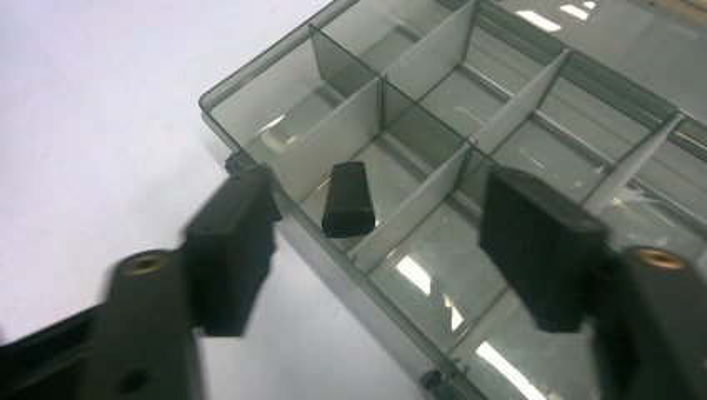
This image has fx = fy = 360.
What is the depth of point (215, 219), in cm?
7.3
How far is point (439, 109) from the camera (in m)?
0.192
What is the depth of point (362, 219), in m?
0.133
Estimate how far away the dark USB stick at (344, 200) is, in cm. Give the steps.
Physical size ≈ 1.6 cm
Edges: (327, 200), (371, 200)
Apparent size = 371 - 327 = 44 px
Distance = focal length × physical size / apparent size = 360 × 1.6 / 44 = 13.1 cm
